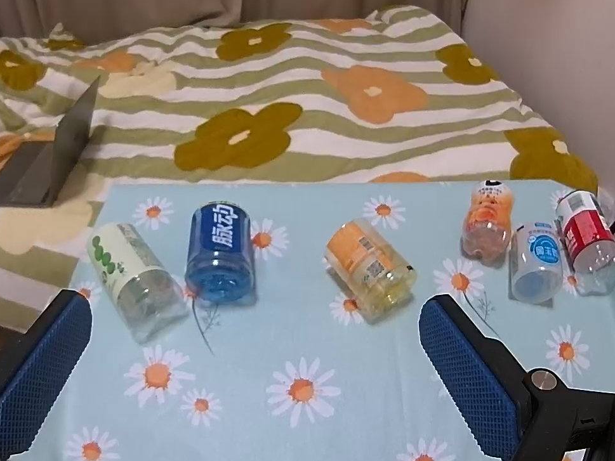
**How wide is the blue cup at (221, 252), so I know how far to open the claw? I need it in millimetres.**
65

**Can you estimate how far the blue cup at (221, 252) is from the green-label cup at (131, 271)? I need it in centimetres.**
9

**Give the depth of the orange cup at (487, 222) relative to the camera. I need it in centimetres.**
37

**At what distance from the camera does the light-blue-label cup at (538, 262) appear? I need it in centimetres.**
32

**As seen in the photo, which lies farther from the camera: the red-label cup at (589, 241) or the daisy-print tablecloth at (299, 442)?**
red-label cup

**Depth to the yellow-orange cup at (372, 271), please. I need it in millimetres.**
340

